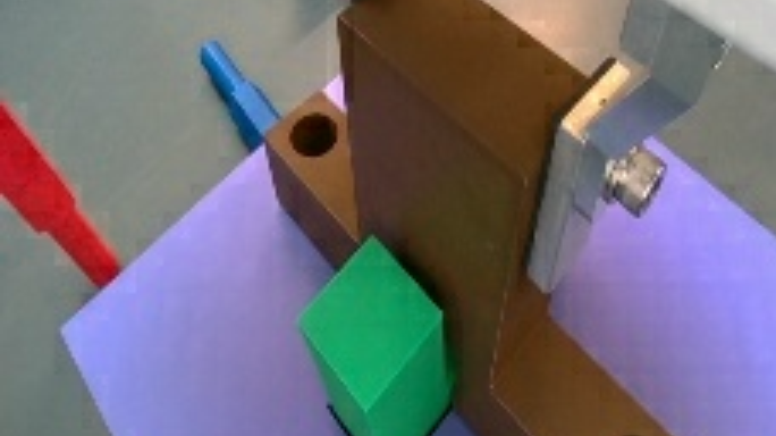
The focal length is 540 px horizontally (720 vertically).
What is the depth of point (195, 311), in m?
0.218
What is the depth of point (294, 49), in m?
0.354
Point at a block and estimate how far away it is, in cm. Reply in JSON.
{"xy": [376, 342], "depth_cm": 15.0}
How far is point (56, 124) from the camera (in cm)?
33.8
